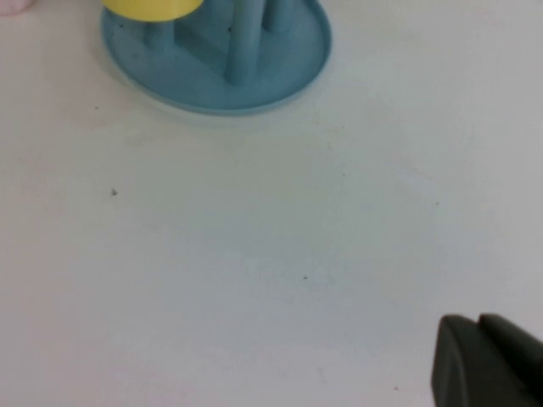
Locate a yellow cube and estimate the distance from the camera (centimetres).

can't see any yellow cube

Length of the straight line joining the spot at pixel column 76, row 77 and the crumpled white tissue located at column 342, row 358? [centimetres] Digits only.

not found

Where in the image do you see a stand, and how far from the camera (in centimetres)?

column 216, row 76, 40.1 cm

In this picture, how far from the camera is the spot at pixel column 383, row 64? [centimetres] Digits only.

44.0

